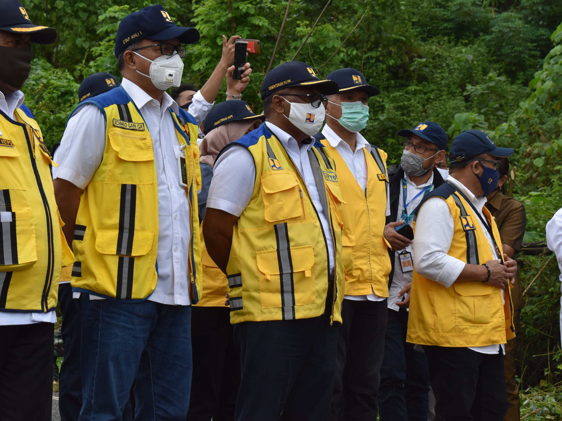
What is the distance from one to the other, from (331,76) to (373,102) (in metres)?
16.9

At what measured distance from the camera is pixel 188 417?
341 inches

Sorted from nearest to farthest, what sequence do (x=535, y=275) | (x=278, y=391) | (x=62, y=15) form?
1. (x=278, y=391)
2. (x=535, y=275)
3. (x=62, y=15)

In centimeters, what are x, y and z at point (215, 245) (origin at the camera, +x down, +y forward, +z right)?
(18, 694, -34)

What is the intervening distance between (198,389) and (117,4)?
719 inches

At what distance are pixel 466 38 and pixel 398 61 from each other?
349 inches

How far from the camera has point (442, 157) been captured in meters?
10.8

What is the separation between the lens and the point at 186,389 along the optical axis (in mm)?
6559

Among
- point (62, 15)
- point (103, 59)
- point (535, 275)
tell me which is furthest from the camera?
point (62, 15)

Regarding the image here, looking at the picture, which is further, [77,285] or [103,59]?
[103,59]

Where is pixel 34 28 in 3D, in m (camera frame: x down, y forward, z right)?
(-0.77, 5.65, -1.04)

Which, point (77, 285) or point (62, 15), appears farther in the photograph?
point (62, 15)

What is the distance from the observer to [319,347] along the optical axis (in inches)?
272

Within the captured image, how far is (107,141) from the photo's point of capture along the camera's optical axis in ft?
20.4

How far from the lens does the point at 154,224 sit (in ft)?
20.4

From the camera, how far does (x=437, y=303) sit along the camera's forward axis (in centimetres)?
840

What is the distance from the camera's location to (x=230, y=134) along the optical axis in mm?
9539

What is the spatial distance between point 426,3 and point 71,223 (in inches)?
1300

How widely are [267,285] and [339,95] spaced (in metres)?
3.48

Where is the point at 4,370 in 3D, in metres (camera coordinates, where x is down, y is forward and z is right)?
(0.65, 5.40, -1.11)

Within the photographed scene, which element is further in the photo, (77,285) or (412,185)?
(412,185)

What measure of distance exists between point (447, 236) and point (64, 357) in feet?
8.64

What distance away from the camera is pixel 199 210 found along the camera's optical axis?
827 centimetres
